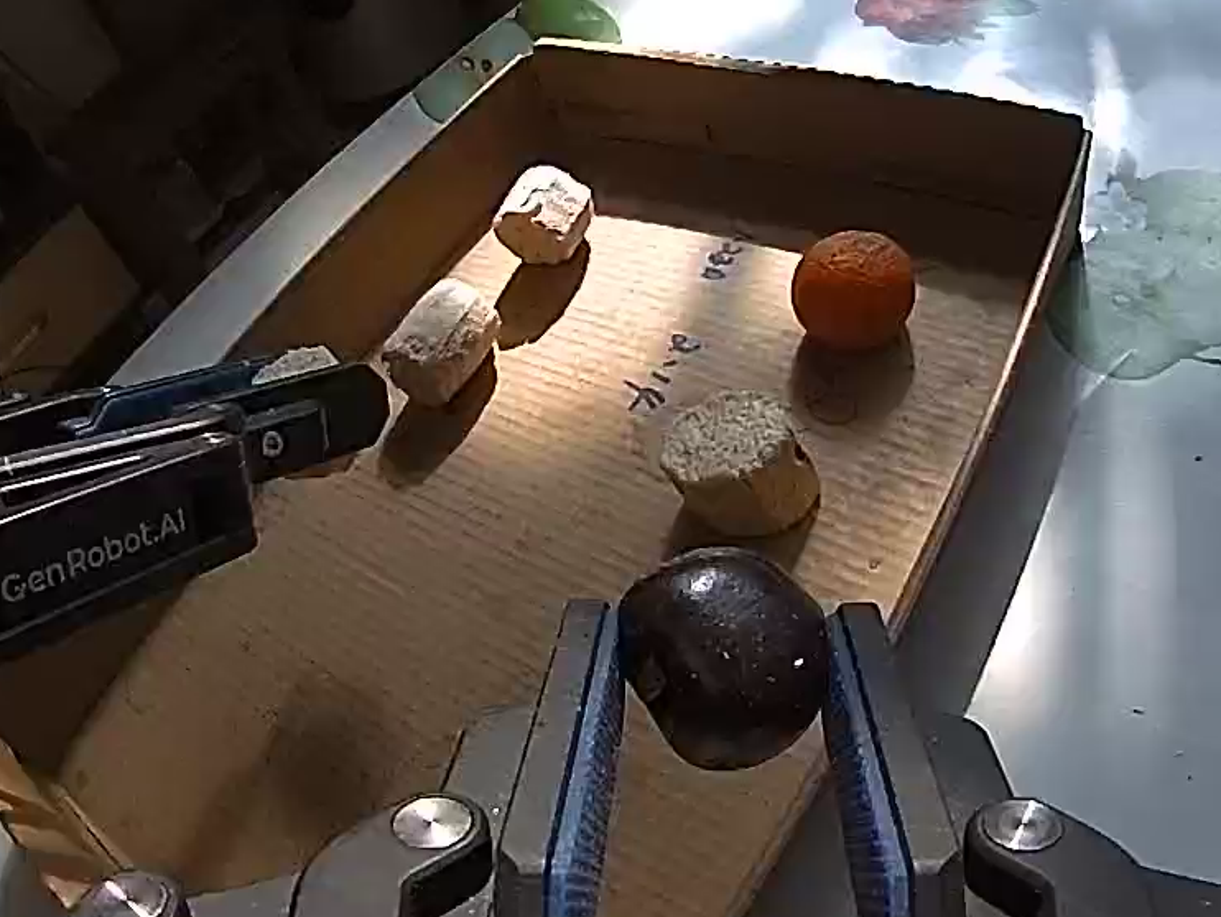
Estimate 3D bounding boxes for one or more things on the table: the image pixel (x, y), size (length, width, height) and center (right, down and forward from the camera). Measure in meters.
- small orange fruit: [853, 290], [0.030, 0.022, 0.028], [0.062, -0.039, 0.252] m

